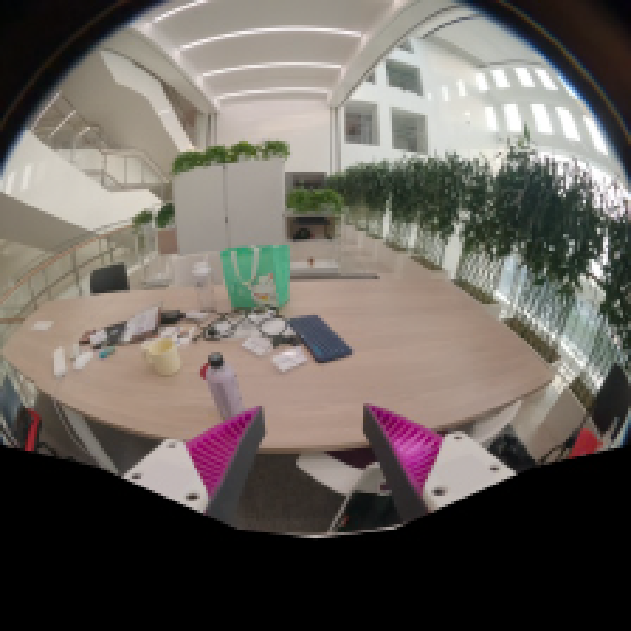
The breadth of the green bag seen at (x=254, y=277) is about 26.4 centimeters.
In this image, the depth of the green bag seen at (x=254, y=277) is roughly 97.5 centimeters.
